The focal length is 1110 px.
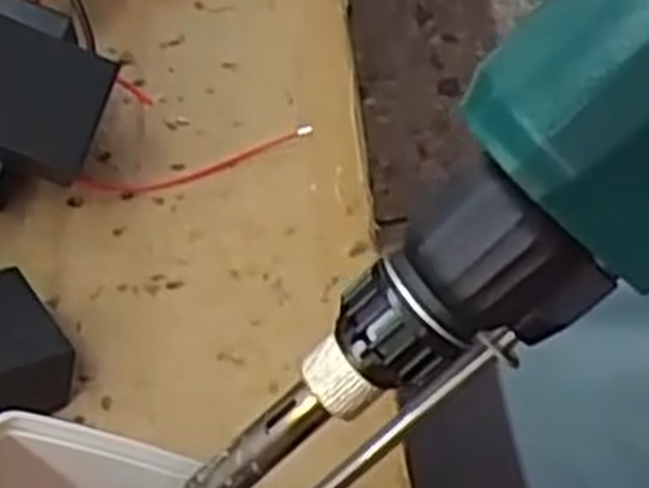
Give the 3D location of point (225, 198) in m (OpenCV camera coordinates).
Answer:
(-0.024, -0.011, 0.266)

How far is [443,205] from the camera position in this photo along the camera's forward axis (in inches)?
50.18

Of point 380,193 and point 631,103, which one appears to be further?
point 380,193

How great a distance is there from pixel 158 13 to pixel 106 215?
0.236 feet

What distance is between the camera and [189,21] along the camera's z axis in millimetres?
307

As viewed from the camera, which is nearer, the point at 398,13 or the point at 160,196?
the point at 160,196

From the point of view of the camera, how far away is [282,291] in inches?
9.77

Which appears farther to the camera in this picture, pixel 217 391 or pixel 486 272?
pixel 217 391

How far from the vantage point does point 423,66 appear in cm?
137.8

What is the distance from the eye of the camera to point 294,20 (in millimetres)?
304

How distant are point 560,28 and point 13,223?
0.535ft

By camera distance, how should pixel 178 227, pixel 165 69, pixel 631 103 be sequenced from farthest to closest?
1. pixel 165 69
2. pixel 178 227
3. pixel 631 103

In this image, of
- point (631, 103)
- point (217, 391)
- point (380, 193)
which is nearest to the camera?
point (631, 103)

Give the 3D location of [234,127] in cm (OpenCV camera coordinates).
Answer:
(-2.3, -3.0, 28.1)

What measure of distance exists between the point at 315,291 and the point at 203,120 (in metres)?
0.06

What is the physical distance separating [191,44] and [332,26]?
39mm

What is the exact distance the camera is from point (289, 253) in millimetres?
255

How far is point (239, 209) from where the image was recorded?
264mm

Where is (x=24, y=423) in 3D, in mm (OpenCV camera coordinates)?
(-48, 29, 176)

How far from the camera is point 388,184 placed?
1.28 meters

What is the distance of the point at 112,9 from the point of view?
0.31 m

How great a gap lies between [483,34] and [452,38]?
50mm
